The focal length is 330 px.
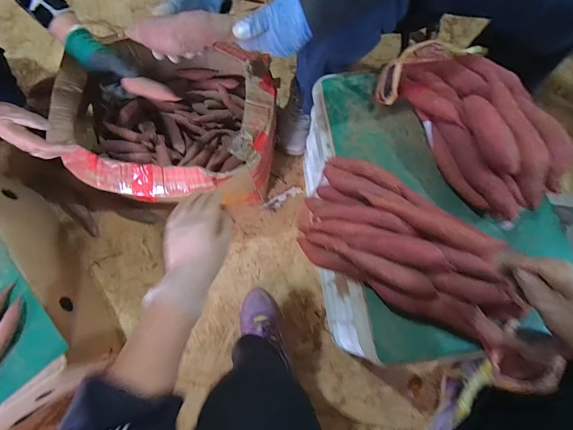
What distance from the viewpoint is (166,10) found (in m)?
0.418

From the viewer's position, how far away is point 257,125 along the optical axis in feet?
2.139

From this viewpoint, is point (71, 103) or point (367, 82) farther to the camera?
point (71, 103)

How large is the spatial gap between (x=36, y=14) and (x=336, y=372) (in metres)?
0.890

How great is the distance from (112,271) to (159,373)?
1.720ft

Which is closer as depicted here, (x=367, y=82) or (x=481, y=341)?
(x=481, y=341)

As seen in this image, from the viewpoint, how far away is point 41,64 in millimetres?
863

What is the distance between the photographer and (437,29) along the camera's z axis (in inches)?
34.33

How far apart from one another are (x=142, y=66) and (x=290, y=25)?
19.90 inches

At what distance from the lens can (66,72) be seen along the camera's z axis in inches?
25.41

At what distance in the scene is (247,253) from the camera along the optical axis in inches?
30.96

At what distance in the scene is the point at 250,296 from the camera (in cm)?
72.7

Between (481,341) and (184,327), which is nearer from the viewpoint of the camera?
(184,327)

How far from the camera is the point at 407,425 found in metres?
0.678

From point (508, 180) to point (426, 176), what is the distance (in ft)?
0.364

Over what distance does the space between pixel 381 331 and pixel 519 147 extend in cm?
32.0

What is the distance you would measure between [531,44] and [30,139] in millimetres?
869

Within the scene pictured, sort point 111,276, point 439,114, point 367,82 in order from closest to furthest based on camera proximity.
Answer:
1. point 439,114
2. point 367,82
3. point 111,276

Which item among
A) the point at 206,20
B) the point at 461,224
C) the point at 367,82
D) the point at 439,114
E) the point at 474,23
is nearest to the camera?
the point at 206,20

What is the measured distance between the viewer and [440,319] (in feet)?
1.469

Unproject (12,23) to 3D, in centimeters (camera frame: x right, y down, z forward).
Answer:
(-73.8, -51.4, 85.5)

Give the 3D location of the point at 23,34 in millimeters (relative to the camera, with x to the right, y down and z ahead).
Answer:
(-726, -496, 874)

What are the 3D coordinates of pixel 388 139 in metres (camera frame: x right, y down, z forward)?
(0.173, -0.128, 0.563)
